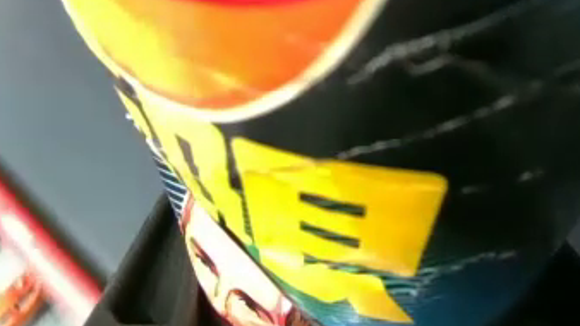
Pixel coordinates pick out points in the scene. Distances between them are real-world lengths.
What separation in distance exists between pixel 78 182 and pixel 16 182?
3.5cm

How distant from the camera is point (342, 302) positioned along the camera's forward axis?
0.067 meters

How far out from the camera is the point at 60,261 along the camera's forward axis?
0.278 meters

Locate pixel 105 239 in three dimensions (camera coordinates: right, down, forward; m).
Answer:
(-0.091, 0.038, 0.278)

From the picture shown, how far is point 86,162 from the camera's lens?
303 mm

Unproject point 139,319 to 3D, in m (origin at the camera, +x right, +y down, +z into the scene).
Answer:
(-0.023, 0.025, 0.088)

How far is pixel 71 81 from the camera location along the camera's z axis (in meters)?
0.334

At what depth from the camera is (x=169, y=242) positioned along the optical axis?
0.099 meters

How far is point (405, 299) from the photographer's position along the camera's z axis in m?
0.064

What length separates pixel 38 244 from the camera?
0.284 m

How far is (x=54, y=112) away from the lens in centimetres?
32.3

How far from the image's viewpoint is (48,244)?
0.283m

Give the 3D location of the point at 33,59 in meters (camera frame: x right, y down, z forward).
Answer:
(-0.156, -0.063, 0.346)

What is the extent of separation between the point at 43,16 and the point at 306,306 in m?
0.353
